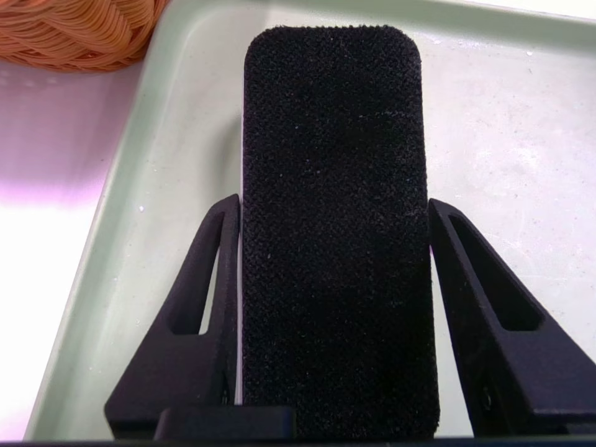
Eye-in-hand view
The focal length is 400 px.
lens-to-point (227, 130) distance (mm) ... 170
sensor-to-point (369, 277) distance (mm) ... 113
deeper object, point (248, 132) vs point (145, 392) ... point (248, 132)
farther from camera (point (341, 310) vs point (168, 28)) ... point (168, 28)
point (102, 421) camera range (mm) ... 145
